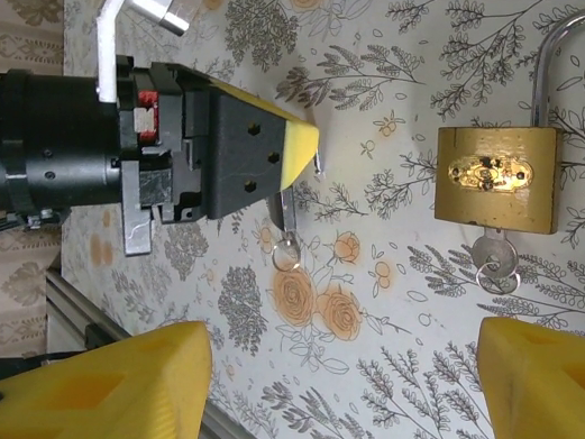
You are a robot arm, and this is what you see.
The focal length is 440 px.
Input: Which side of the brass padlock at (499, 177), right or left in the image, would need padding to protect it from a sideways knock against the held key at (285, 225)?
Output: left
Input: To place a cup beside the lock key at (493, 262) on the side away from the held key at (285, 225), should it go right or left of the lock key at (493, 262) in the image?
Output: right
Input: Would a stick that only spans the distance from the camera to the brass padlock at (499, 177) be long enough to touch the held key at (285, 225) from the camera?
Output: no
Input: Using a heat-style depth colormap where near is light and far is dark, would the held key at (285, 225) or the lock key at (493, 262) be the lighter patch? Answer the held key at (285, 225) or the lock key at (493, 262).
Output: the lock key
